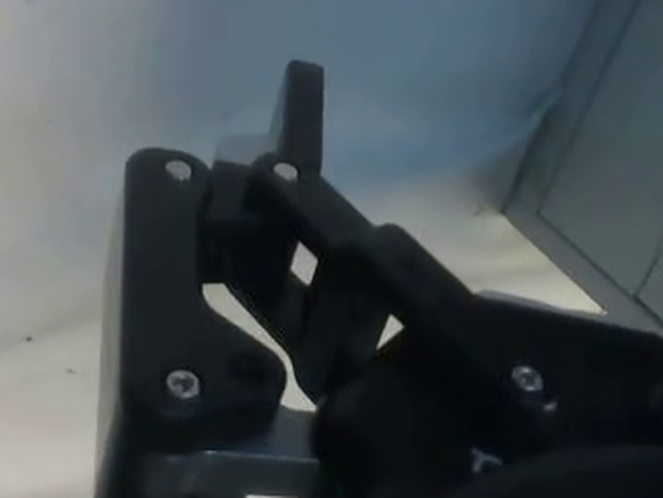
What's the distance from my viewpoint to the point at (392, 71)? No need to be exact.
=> 52 centimetres from the camera.
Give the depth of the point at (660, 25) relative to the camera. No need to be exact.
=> Depth: 54 centimetres.
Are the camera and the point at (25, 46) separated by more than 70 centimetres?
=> no
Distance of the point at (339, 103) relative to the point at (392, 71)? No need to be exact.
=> About 3 centimetres.
